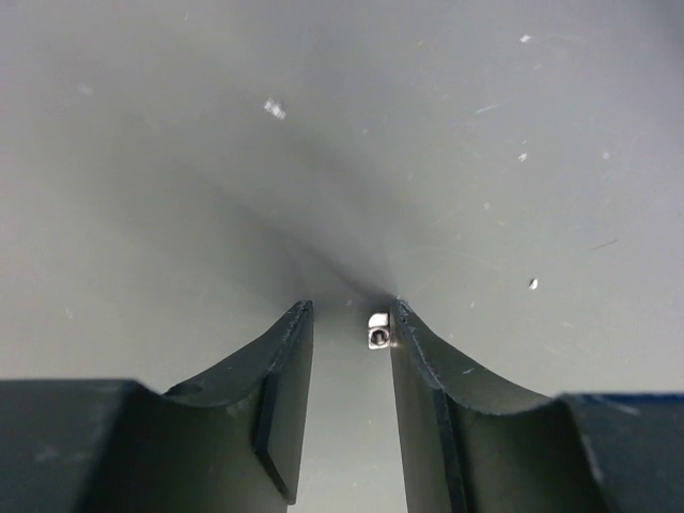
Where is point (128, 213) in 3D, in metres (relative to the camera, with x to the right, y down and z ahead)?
(-0.074, -0.015, 0.140)

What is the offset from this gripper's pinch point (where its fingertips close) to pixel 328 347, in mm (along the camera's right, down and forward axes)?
(-8, 15, 7)

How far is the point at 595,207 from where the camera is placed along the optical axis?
139 millimetres

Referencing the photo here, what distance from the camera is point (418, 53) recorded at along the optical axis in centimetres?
12.4

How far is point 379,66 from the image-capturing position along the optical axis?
0.411ft

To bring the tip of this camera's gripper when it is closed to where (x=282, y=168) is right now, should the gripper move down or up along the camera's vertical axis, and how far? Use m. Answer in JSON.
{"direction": "up", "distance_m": 0.048}

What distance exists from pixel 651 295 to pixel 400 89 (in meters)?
0.116

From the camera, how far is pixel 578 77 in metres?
0.126

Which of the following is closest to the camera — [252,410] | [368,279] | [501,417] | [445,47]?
[501,417]

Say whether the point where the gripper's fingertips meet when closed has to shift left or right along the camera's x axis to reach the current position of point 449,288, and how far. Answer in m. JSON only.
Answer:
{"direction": "right", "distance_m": 0.035}

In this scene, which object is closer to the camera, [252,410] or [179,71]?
[252,410]

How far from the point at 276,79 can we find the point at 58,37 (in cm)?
6.6

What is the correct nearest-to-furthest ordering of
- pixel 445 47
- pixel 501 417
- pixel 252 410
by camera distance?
pixel 501 417
pixel 252 410
pixel 445 47

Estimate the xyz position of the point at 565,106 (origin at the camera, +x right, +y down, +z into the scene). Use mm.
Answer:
(68, -47, 129)

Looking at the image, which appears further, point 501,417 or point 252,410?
point 252,410

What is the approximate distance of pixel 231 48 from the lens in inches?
4.88

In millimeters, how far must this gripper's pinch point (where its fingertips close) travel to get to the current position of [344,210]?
36

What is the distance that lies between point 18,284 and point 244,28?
0.120 meters

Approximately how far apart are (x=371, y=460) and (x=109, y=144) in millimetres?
154

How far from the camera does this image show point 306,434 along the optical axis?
0.554ft

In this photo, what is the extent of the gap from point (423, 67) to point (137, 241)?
11.0 cm

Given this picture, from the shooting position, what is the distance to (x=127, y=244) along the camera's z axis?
14.4cm

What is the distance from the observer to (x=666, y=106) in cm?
12.8

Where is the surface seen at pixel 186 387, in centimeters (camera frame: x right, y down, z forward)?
(-2.9, 2.3, 7.4)

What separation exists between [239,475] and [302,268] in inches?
3.48

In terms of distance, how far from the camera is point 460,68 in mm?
125
